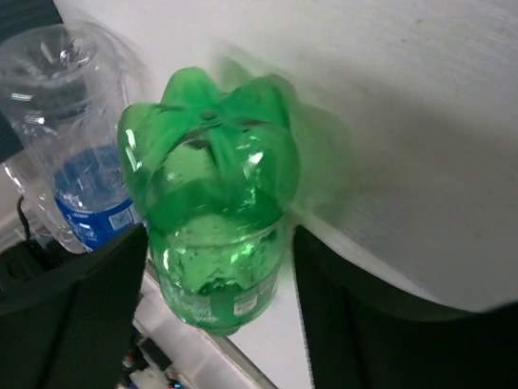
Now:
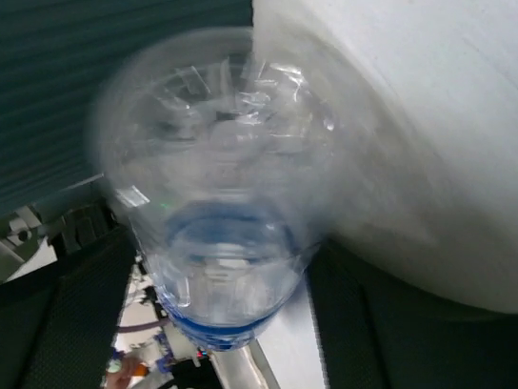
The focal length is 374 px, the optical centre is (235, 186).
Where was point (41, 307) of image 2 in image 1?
on the gripper
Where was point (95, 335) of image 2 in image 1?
on the gripper
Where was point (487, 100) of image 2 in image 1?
[131, 7]
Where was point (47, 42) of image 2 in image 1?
out of view
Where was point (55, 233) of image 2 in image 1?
out of view
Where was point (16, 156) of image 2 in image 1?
out of view
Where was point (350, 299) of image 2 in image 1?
on the gripper
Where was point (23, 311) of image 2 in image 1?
on the gripper
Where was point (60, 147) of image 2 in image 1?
out of view
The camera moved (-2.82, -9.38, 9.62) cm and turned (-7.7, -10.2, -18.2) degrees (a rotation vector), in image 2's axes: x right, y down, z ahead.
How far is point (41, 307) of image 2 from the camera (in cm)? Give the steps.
Match in image 1: it moves with the camera, so can't triangulate
Estimated depth ≈ 7.2 cm
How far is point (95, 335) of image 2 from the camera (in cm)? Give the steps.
Match in image 1: it moves with the camera, so can't triangulate
Estimated depth ≈ 10.0 cm
